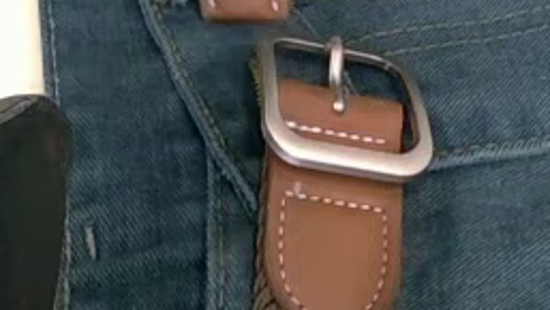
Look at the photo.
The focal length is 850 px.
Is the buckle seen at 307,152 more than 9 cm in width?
no
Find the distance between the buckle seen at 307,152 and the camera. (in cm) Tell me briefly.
Somewhere near 17.7 cm.
